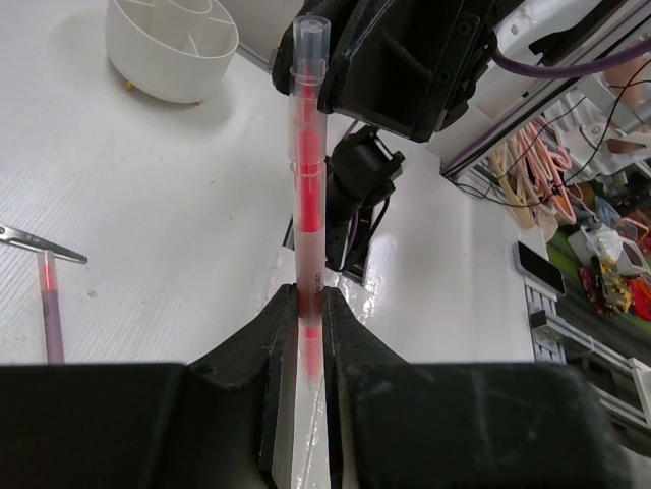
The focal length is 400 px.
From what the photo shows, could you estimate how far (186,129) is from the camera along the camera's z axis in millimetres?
519

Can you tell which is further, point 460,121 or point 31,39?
point 460,121

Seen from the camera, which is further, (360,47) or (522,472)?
(360,47)

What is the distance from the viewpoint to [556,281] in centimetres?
82.9

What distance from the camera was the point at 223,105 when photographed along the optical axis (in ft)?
1.89

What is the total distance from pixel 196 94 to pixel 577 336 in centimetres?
77.3

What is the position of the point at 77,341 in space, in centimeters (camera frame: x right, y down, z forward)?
(-21.9, 8.0, 34.5)

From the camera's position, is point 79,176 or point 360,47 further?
point 79,176

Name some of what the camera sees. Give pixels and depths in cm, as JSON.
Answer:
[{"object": "red pen", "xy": [308, 173], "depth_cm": 11.1}, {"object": "metal blade", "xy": [41, 242], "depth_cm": 36.4}]

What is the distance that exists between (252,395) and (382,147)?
1.450 feet

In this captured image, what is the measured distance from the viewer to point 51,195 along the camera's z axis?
0.39 m

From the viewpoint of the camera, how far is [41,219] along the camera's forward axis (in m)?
0.37

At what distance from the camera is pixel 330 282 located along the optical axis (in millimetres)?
526

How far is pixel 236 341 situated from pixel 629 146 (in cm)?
163.4

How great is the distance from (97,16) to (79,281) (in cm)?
38.3

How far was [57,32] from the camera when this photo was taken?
1.578ft

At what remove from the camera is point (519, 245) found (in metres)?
0.81

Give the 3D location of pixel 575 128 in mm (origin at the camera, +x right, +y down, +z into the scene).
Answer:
(798, -392, 1274)
